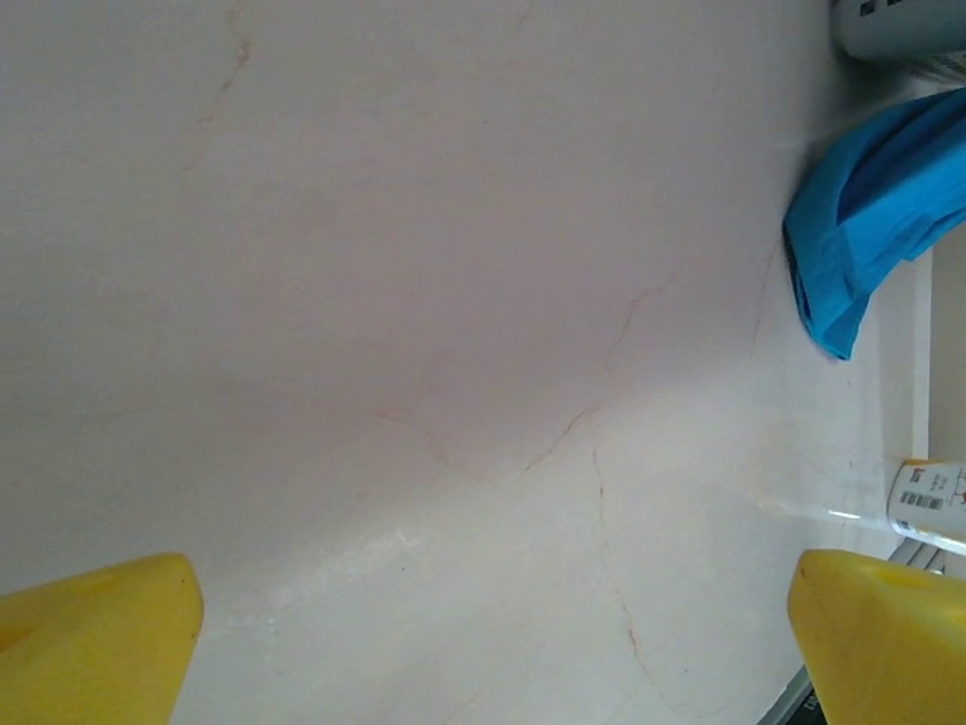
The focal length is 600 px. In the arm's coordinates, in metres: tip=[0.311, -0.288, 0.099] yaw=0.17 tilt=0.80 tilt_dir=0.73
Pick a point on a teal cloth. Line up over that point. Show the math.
Teal cloth: pixel (876, 212)
Going straight down, the gripper lands at: (291, 485)
Offset right in the image ≈ 0.304 m
Offset up in the image ≈ 0.098 m
Image right, in the arm's axes = (cos(yaw), sin(yaw)) = (cos(0.17), sin(0.17)) = (0.986, 0.169)
Image up, in the arm's axes = (-sin(yaw), cos(yaw)) = (-0.169, 0.986)
Move = offset right × image right + offset up × image up = 0.304 × (0.986, 0.169) + 0.098 × (-0.169, 0.986) = (0.283, 0.148) m
Target = tip + move = (0.311, -0.288) + (0.283, 0.148) = (0.594, -0.140) m
Distance to move = √(0.283² + 0.148²) = 0.319 m
Lined up already (within 0.02 m)? 0.319 ≥ 0.02, so no
